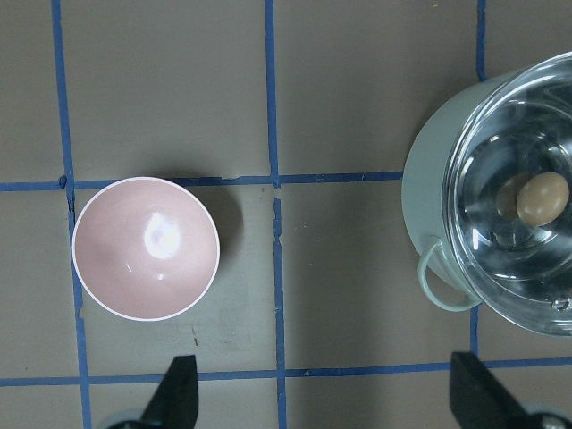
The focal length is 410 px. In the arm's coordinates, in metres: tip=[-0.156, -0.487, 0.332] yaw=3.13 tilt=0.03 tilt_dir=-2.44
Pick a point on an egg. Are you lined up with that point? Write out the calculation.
Egg: at (542, 198)
Spot straight below the gripper: (293, 239)
Error right in the picture ≈ 0.248 m
Error up in the picture ≈ 0.050 m
Picture right, in the arm's axes = (cos(yaw), sin(yaw)) = (cos(3.13), sin(3.13)) = (-1.000, 0.012)
Picture up, in the arm's axes = (-sin(yaw), cos(yaw)) = (-0.012, -1.000)
Move = error right × picture right + error up × picture up = 0.248 × (-1.000, 0.012) + 0.050 × (-0.012, -1.000) = (-0.249, -0.047) m
New position = tip + move = (-0.156, -0.487) + (-0.249, -0.047) = (-0.405, -0.534) m
Length of the move = √((-0.249)² + (-0.047)²) = 0.253 m
Lined up (within 0.02 m)? 0.253 ≥ 0.02, so no
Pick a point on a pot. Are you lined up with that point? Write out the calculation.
Pot: at (487, 173)
Spot straight below the gripper: (293, 239)
Error right in the picture ≈ 0.213 m
Error up in the picture ≈ 0.076 m
Picture right, in the arm's axes = (cos(yaw), sin(yaw)) = (cos(3.13), sin(3.13)) = (-1.000, 0.012)
Picture up, in the arm's axes = (-sin(yaw), cos(yaw)) = (-0.012, -1.000)
Move = error right × picture right + error up × picture up = 0.213 × (-1.000, 0.012) + 0.076 × (-0.012, -1.000) = (-0.214, -0.073) m
New position = tip + move = (-0.156, -0.487) + (-0.214, -0.073) = (-0.370, -0.560) m
Length of the move = √((-0.214)² + (-0.073)²) = 0.226 m
Lined up (within 0.02 m)? 0.226 ≥ 0.02, so no
